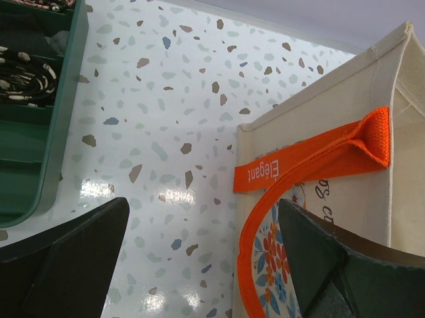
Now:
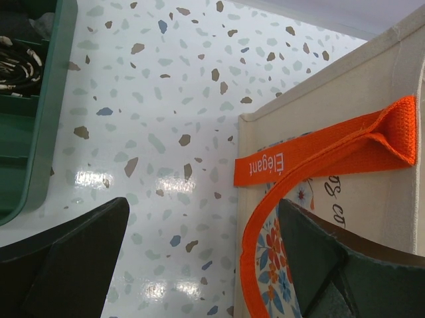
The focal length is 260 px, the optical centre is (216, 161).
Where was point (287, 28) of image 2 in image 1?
[283, 44]
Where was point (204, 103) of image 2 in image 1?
[205, 114]
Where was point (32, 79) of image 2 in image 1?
[47, 91]
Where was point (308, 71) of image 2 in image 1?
[303, 84]
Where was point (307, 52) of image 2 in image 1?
[303, 66]
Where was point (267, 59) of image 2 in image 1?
[265, 73]
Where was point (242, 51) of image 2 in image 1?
[240, 65]
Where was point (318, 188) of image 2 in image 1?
[309, 192]
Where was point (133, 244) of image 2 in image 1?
[136, 247]
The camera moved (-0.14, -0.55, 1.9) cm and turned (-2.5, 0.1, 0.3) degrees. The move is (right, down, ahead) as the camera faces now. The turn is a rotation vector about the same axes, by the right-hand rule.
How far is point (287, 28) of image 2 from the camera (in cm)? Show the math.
Same point in image 1: (283, 44)
Lens distortion: small
With the camera's turn undone = (283, 44) rotated by (2.5, -0.1, -0.3) degrees = (283, 30)
Shift in x = 283 − 287 = -4 px, too small to triangulate
Depth by eye ≈ 44.3 cm
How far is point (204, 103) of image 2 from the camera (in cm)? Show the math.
Same point in image 1: (205, 114)
Lens distortion: small
With the camera's turn undone = (205, 114) rotated by (2.5, -0.1, -0.3) degrees = (204, 102)
Shift in y = 102 − 103 = -1 px, too small to triangulate
Depth by eye ≈ 37.8 cm
